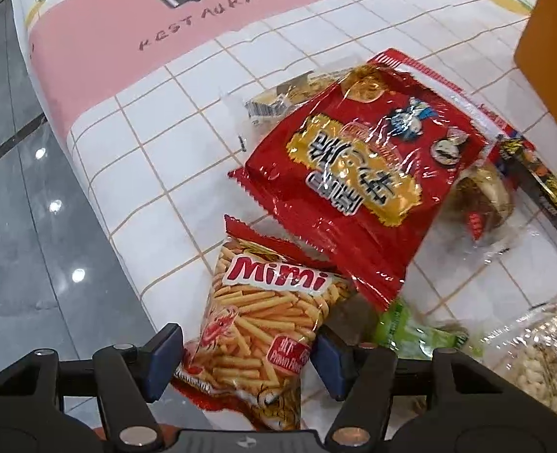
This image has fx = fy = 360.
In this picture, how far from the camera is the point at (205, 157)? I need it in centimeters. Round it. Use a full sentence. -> In camera coordinates, the point at (205, 157) has a depth of 23 cm.
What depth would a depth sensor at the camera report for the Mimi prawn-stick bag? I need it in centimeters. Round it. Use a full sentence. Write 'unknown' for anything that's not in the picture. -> The camera's distance to the Mimi prawn-stick bag comes out to 14 cm.
